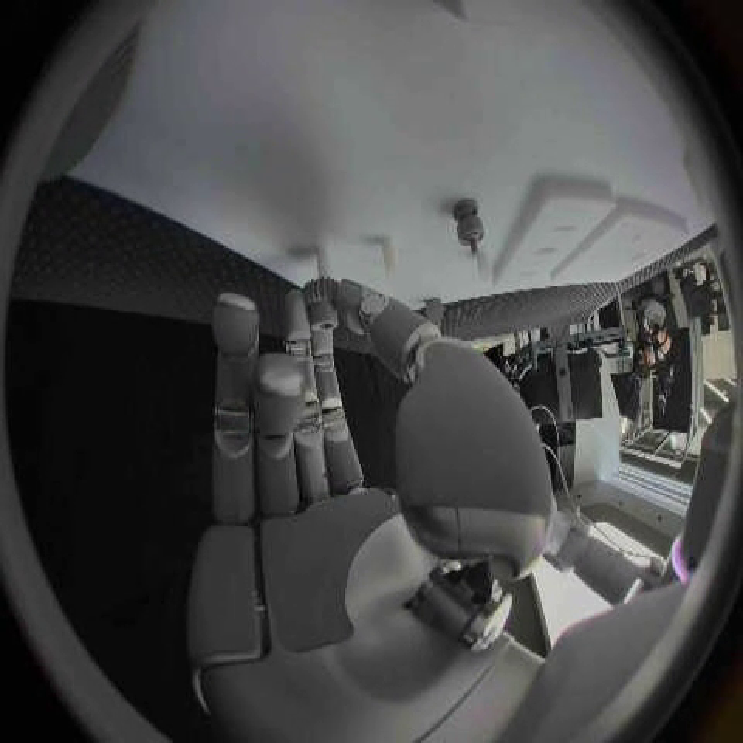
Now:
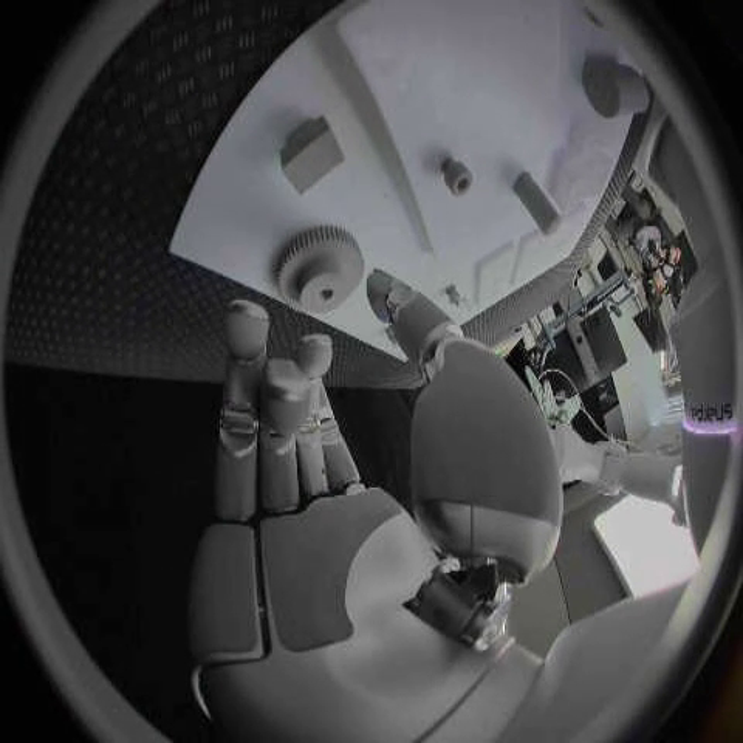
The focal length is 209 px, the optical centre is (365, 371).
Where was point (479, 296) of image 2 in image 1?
[504, 263]
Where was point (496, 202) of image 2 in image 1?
out of view
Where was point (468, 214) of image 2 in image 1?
out of view
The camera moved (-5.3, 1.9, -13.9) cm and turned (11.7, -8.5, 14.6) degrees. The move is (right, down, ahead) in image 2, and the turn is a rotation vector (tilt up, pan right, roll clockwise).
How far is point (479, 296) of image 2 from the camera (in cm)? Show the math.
Same point in image 1: (504, 263)
Lens distortion: too large to triangulate
Estimated depth ≈ 27.0 cm
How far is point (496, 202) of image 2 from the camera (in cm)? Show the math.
Same point in image 1: out of view, so can't triangulate
Estimated depth ≈ 11.6 cm
